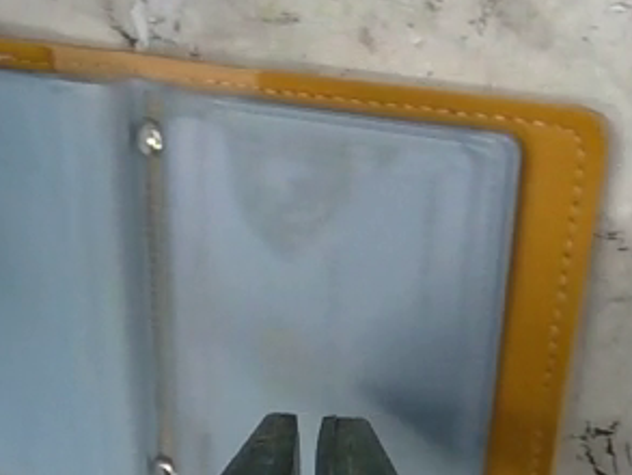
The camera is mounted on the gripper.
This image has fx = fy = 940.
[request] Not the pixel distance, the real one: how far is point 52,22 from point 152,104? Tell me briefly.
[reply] roughly 0.025 meters
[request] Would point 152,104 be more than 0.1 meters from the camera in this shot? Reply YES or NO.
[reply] YES
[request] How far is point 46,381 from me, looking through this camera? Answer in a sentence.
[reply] The camera is 0.194 meters from point 46,381.
